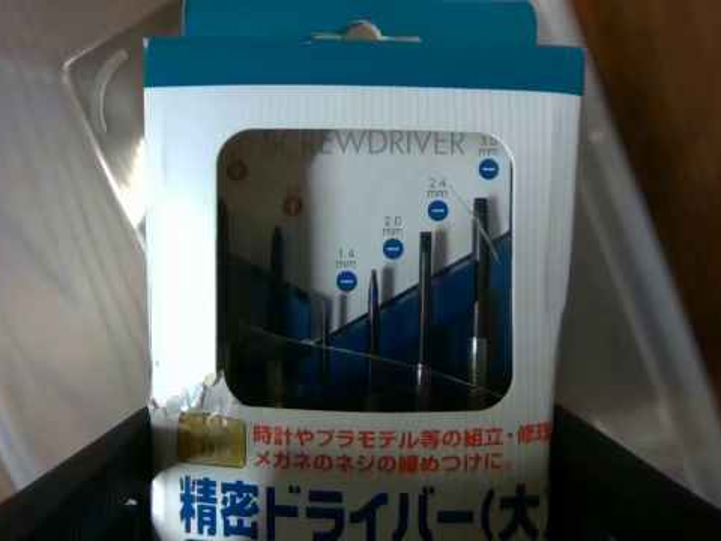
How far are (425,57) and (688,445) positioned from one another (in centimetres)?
22.9

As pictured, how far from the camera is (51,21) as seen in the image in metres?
0.213

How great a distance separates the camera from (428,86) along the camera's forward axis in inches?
3.24

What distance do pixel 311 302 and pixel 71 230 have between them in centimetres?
19.1

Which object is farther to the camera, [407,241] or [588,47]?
[588,47]

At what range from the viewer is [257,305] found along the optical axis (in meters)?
0.089

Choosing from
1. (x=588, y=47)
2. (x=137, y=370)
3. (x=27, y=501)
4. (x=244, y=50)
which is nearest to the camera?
(x=27, y=501)

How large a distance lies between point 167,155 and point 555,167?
65 mm

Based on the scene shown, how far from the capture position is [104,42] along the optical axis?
21.3 cm

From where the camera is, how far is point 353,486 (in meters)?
0.082

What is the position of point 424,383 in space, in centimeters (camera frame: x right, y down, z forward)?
(1.1, 2.0, 8.6)

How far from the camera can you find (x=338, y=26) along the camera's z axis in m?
0.096

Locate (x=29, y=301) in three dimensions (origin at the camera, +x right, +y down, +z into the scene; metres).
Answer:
(-0.166, 0.015, 0.236)

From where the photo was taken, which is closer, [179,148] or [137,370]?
[179,148]

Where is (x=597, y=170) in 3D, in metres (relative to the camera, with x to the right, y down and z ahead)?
(0.100, -0.042, 0.208)

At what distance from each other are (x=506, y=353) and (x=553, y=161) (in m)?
0.033

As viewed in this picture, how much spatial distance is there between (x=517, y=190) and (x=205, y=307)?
0.186 ft

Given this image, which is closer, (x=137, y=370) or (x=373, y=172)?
(x=373, y=172)

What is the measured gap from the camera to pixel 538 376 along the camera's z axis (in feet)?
0.274

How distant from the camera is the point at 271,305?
89 millimetres

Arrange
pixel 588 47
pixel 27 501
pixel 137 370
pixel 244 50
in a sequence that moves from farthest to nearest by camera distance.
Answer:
pixel 137 370 > pixel 588 47 > pixel 244 50 > pixel 27 501

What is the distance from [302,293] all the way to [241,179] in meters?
0.024

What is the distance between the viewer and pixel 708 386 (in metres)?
0.219
